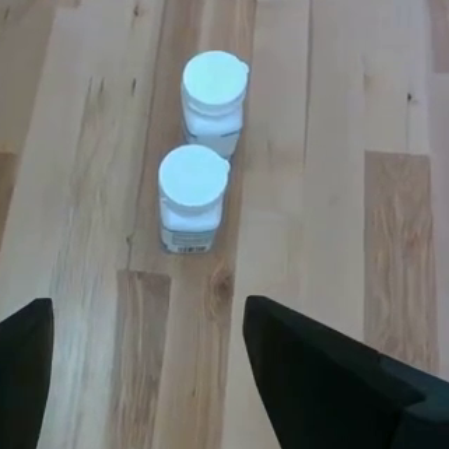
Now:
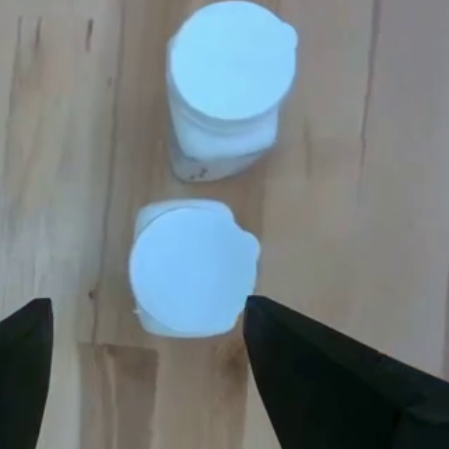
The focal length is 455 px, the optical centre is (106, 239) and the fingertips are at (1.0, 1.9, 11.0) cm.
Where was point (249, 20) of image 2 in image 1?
[222, 58]
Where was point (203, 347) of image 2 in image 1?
[202, 273]
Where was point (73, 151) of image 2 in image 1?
[120, 152]
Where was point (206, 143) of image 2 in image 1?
[203, 125]
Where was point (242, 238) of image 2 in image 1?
[220, 164]
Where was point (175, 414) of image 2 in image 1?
[182, 320]
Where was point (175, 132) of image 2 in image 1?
[185, 122]
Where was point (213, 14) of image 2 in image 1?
[204, 56]
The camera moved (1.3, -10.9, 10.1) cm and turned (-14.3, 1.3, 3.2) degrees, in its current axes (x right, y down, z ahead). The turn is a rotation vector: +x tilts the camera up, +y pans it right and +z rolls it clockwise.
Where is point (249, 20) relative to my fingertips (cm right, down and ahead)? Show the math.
In image 1: (222, 58)
Lens distortion: small
With the camera's turn undone = (222, 58) rotated by (14.3, -1.3, -3.2) degrees = (212, -97)
Shift in y = -97 - 20 = -117 px
Pixels from centre = -97 - 239 = -336 px
Depth = (focal length · move down - pixels from centre · move ahead) / shift = (455 · (-10.9) - (-336) · 10.1) / (-117) = (-4959.5 - (-3393.6)) / (-117) = -1565.9 / (-117) = 13.4 cm
Right of the camera = (x - centre x) · depth / focal length = (249 - 106) · 13.4 / 455 = 4.2 cm
Down from the camera = (y - centre y) · depth / focal length = (20 - 239) · 13.4 / 455 = -6.4 cm
From the fingertips = (right, down, depth) - fingertips = (4.2, -6.4, 13.4) - (1.0, 1.9, 11.0) = (3.2, -8.3, 2.4) cm
Between the fingers? no
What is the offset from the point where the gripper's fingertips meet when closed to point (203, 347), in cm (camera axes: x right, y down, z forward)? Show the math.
In image 1: (202, 273)
Lens distortion: small
With the camera's turn undone = (202, 273) rotated by (14.3, -1.3, -3.2) degrees = (191, 153)
Shift in y = 153 - 347 = -194 px
Pixels from centre = 153 - 239 = -86 px
Depth = (focal length · move down - pixels from centre · move ahead) / shift = (455 · (-10.9) - (-86) · 10.1) / (-194) = (-4959.5 - (-868.6)) / (-194) = -4090.9 / (-194) = 21.1 cm
Right of the camera = (x - centre x) · depth / focal length = (203 - 106) · 21.1 / 455 = 4.5 cm
Down from the camera = (y - centre y) · depth / focal length = (347 - 239) · 21.1 / 455 = 5.0 cm
From the fingertips = (right, down, depth) - fingertips = (4.5, 5.0, 21.1) - (1.0, 1.9, 11.0) = (3.5, 3.1, 10.1) cm
Between the fingers? no
